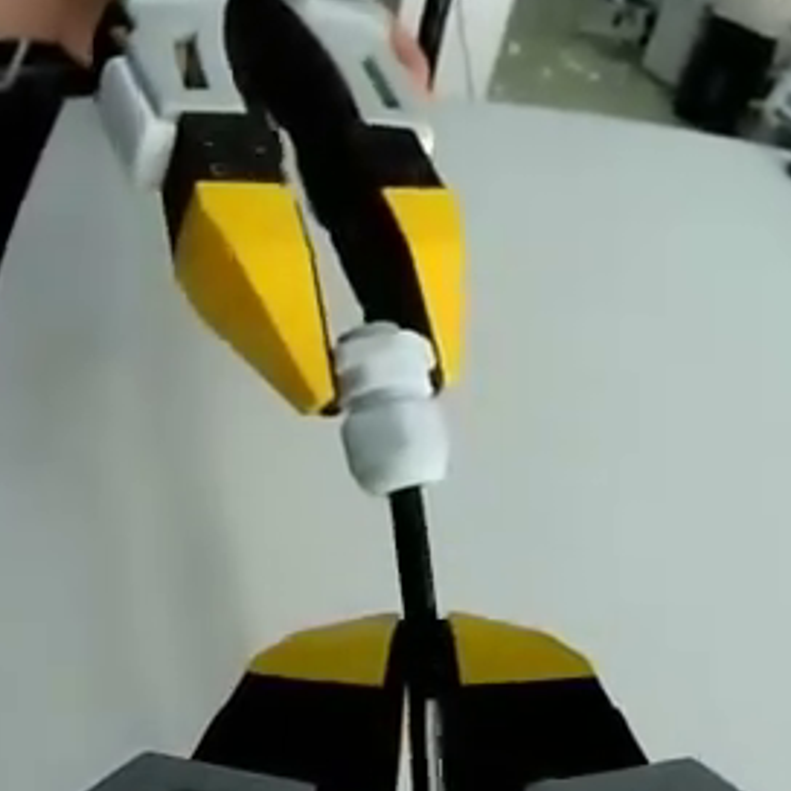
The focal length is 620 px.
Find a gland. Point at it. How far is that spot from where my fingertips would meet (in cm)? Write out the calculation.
Where the fingertips would meet: at (413, 599), depth ≈ 12.5 cm
Gland: at (388, 414), depth ≈ 10.9 cm
Ahead = object depth − fingertip depth = 10.9 − 12.5 = -1.6 cm
Right of the fingertips ≈ -0.5 cm
Down from the fingertips ≈ -4.4 cm
Straight-line distance = √(ahead² + right² + down²) = √((-1.6)² + (-0.5)² + (-4.4)²) = 4.7 cm
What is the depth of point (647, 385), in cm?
35.2
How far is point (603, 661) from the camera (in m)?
0.218
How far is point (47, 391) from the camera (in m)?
0.270
